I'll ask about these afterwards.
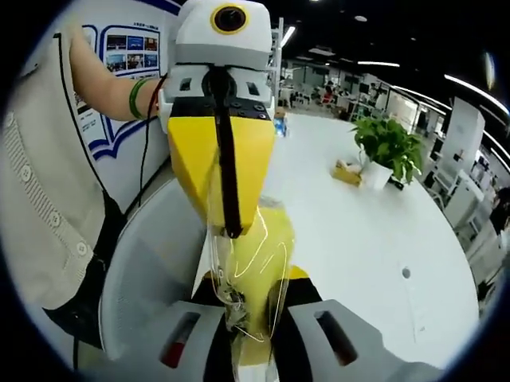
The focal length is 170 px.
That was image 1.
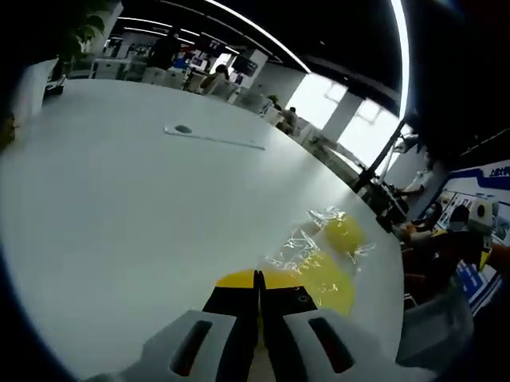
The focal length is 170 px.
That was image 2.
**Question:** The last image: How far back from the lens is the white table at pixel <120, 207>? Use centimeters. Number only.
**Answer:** 12.5

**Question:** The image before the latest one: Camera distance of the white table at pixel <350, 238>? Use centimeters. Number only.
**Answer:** 43.3

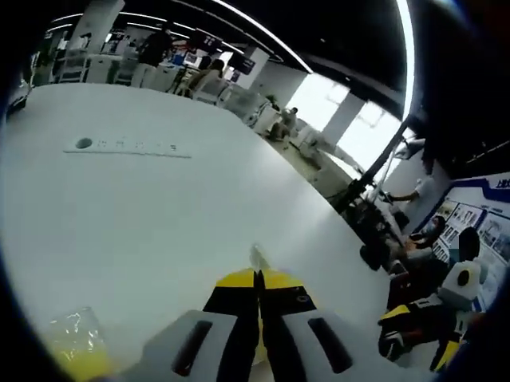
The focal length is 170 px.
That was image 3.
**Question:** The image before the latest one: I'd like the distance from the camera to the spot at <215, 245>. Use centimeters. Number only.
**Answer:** 15.8

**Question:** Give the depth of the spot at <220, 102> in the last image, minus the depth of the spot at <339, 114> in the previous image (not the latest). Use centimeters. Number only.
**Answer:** -181.8

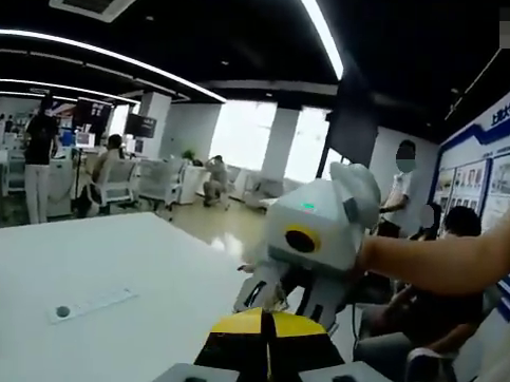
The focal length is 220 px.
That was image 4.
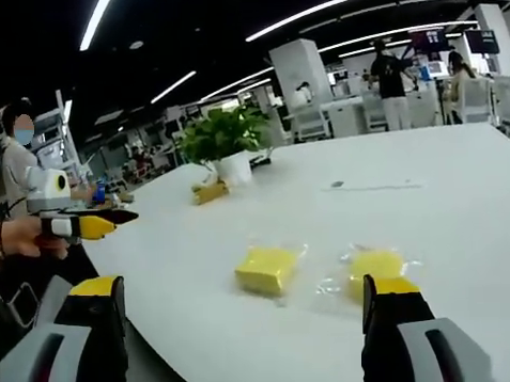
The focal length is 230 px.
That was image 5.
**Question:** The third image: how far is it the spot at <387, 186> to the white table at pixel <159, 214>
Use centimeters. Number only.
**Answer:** 459.6

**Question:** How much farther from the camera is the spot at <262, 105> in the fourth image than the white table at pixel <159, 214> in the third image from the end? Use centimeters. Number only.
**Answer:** 512.4

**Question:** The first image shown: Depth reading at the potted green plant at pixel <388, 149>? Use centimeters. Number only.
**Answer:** 47.7

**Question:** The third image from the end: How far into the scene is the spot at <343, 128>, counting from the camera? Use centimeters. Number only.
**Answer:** 398.7

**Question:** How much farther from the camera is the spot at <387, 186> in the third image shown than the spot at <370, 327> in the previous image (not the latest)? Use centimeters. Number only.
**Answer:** 234.9

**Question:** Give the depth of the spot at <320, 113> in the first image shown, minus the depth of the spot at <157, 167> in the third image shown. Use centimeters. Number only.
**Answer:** 445.6

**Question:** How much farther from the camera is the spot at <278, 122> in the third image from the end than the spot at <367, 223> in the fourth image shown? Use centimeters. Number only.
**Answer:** 384.7

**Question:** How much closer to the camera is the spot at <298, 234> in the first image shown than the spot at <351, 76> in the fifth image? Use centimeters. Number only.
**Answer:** 474.9

